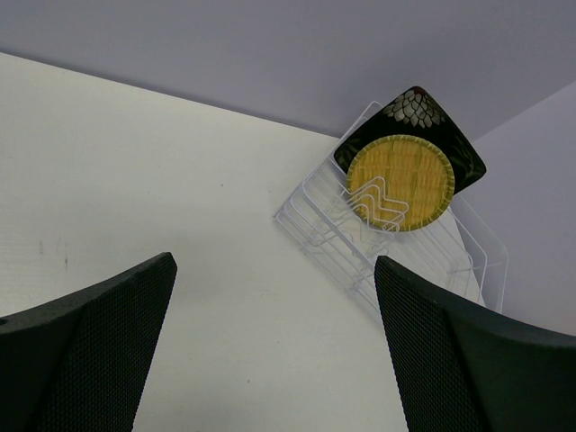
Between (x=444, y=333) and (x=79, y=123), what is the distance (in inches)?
19.23

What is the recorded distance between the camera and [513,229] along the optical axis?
781 millimetres

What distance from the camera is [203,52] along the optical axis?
0.485 meters

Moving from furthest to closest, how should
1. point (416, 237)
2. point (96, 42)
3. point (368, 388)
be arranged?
1. point (416, 237)
2. point (368, 388)
3. point (96, 42)

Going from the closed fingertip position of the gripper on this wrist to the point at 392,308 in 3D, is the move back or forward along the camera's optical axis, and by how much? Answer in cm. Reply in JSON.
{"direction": "back", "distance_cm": 2.7}

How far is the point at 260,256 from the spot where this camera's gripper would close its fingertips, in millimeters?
363

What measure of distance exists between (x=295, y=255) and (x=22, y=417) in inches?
18.87

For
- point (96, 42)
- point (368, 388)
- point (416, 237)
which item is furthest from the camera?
point (416, 237)

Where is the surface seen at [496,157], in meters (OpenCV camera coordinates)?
(0.490, -0.141, 0.816)

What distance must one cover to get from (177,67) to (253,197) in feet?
0.709

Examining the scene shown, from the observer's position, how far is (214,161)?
0.531m

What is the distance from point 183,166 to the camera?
497 millimetres

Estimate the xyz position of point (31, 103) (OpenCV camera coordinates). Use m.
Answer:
(-0.307, -0.137, 0.418)

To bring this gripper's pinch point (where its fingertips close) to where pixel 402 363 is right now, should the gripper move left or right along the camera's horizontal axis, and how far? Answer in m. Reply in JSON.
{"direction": "right", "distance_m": 0.043}

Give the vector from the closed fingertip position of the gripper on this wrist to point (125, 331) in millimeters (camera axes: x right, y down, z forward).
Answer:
(-43, 17, -42)

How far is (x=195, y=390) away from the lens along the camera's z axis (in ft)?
1.290

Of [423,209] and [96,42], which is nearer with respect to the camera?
[96,42]

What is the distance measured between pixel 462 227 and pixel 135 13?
2.648ft

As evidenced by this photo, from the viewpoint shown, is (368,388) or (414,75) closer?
(368,388)

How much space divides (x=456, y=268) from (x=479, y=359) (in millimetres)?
784

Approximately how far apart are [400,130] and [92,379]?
0.577m

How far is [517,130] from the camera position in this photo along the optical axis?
0.780 m

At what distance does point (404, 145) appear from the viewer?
574 mm

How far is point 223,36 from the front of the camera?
467mm

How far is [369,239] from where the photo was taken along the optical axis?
2.138 ft

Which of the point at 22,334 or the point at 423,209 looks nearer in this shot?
the point at 22,334

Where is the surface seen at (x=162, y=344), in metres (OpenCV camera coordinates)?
(-0.139, 0.141, 0.393)
